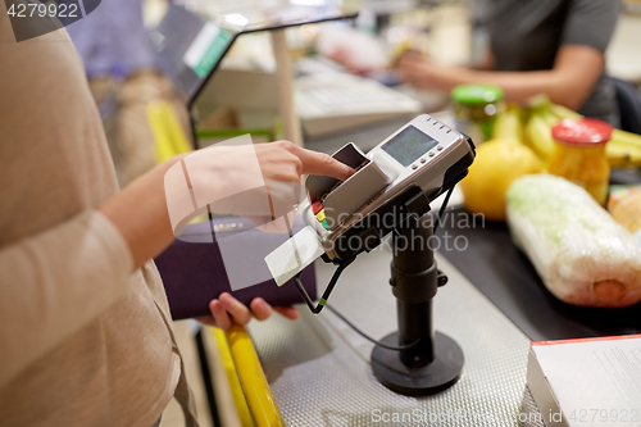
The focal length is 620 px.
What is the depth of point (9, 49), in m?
0.472
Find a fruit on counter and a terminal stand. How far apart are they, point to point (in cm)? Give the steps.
Fruit on counter: pixel (496, 176), depth: about 90.1 cm
Terminal stand: pixel (417, 319), depth: about 66.0 cm
Gap in the image plane: about 22.6 cm
Depth gap = 90.1 - 66.0 = 24.1 cm
Total distance = sqrt(gap in the image plane^2 + depth gap^2) = sqrt(22.6^2 + 24.1^2) = 33.0 cm
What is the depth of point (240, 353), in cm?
71.4
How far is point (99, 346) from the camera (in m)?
0.520
